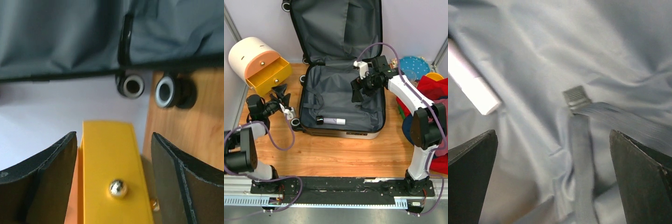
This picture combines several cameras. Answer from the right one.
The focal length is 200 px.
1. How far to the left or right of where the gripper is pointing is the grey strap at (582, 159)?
right: 40 mm
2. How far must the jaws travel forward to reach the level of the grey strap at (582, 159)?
25 mm
